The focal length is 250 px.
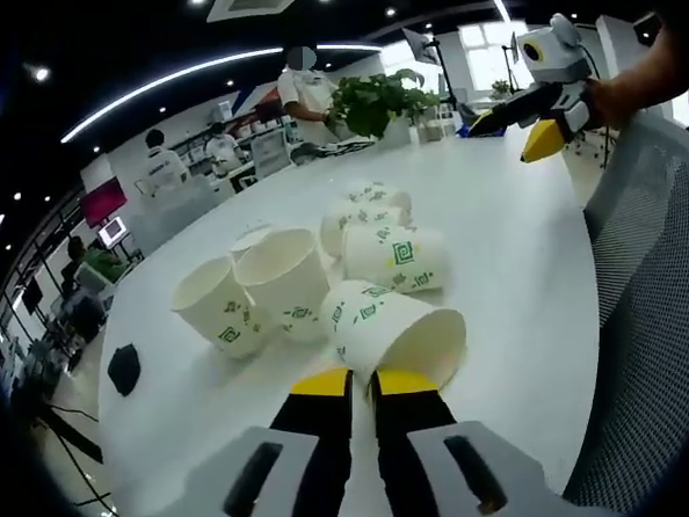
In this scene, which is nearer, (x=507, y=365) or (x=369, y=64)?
(x=507, y=365)

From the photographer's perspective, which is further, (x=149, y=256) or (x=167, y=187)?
(x=167, y=187)

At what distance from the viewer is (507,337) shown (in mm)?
147

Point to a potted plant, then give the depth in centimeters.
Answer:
[377,99], 65.2 centimeters

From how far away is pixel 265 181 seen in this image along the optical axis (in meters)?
1.057

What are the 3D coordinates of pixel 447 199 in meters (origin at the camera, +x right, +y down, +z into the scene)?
(0.159, -0.091, 0.351)

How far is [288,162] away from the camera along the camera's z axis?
2.405m

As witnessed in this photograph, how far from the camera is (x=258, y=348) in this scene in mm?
220

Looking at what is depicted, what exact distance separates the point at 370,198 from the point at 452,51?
5694mm

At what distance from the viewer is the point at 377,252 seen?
19.1 centimetres

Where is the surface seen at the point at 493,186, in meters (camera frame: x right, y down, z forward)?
(0.248, -0.121, 0.343)

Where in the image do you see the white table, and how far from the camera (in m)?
(510, 231), 0.241 m

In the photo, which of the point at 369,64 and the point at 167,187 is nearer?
the point at 167,187

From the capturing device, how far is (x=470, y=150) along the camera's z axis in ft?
1.796

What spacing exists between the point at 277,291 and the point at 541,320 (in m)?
0.201

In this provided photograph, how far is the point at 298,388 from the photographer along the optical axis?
90mm

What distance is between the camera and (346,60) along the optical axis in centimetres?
496.2

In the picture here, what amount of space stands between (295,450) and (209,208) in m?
1.106

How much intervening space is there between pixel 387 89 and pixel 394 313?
79.0 centimetres
